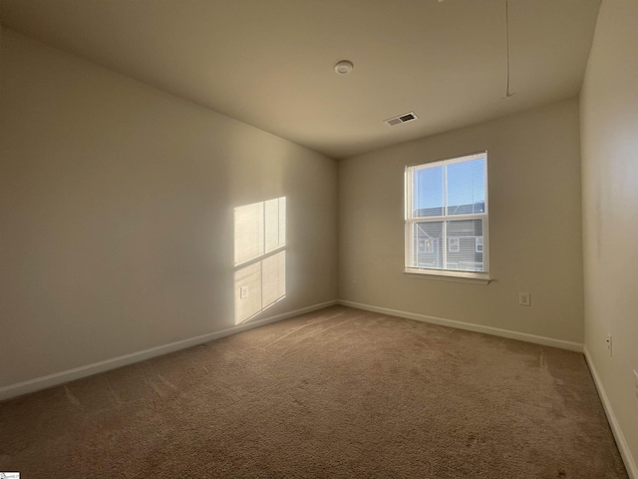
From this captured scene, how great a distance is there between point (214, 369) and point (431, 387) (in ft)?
5.39

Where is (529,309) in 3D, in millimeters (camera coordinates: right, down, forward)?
(2143, 714, 2756)

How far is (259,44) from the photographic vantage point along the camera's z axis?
190 centimetres

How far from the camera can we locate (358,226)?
4191 mm

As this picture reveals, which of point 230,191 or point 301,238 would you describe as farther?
point 301,238

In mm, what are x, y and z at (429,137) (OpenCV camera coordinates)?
(1406, -1304, 3459)

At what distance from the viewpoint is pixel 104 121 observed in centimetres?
217

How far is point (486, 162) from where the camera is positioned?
3.01m

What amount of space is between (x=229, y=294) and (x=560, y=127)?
3716mm

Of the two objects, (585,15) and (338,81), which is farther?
(338,81)

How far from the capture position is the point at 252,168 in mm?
3234

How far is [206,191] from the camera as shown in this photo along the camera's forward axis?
2.79 meters

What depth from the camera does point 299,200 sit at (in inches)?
151

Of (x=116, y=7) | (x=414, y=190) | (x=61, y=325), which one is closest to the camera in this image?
(x=116, y=7)

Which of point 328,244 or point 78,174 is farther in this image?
point 328,244

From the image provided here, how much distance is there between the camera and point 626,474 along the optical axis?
118cm

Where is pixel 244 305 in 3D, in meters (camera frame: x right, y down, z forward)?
(-0.85, 0.76, 3.12)

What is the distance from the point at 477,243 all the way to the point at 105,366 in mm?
3773

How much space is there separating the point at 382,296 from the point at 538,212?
207 centimetres

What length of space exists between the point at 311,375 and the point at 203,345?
1.25m

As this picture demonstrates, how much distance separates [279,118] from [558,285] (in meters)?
3.31

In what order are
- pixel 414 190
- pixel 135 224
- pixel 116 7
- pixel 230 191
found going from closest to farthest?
pixel 116 7, pixel 135 224, pixel 230 191, pixel 414 190

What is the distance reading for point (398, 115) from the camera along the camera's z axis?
115 inches
